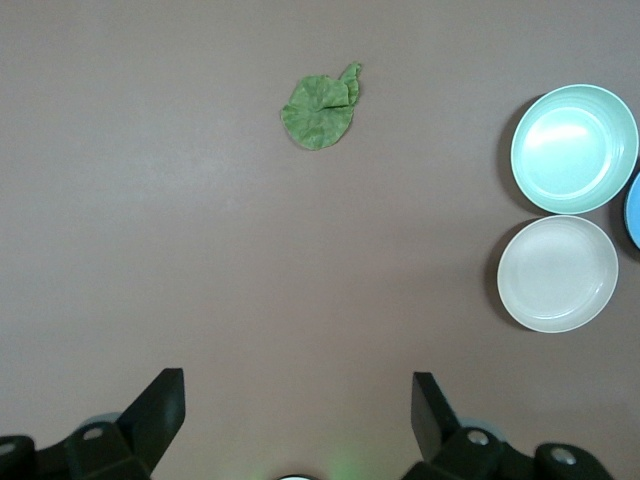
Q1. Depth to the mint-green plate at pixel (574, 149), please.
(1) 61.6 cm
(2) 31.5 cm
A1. 1

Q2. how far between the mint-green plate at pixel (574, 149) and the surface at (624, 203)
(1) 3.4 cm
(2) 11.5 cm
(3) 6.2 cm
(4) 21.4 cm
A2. 2

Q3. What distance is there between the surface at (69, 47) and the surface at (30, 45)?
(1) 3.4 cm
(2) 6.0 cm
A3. 2

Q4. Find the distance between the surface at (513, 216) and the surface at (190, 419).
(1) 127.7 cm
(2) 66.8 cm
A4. 2

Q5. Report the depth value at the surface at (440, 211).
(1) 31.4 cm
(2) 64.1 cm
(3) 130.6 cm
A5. 2

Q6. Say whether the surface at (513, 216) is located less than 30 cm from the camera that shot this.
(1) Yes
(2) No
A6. 2

